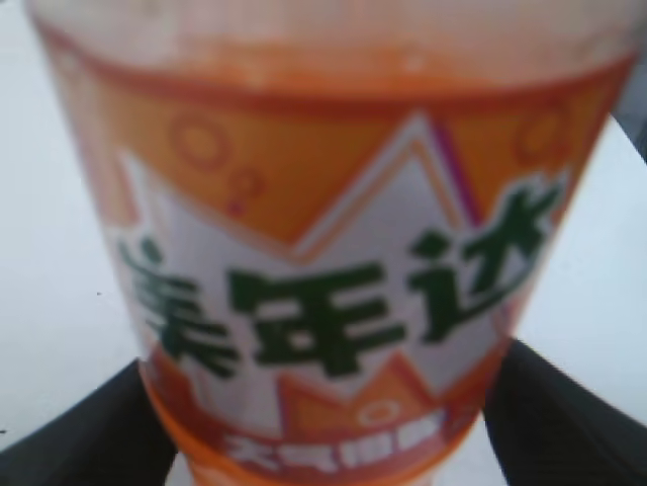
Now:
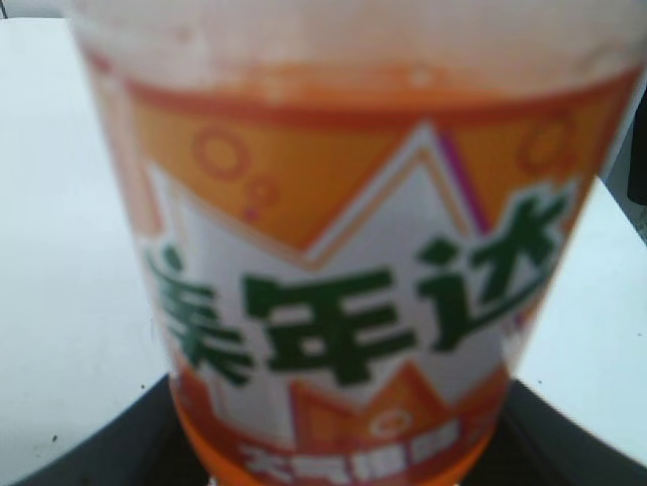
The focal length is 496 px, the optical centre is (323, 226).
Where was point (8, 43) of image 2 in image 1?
out of view
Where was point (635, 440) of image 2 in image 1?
out of view
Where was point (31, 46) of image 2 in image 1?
out of view
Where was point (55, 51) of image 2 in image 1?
out of view
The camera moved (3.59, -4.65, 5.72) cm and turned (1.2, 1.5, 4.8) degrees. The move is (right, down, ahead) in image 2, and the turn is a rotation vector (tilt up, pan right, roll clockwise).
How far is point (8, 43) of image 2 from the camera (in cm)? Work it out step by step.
Match in image 1: out of view, so can't triangulate
Depth ≈ 43.4 cm
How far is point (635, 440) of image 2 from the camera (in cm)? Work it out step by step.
Match in image 1: out of view, so can't triangulate
Depth ≈ 17.3 cm
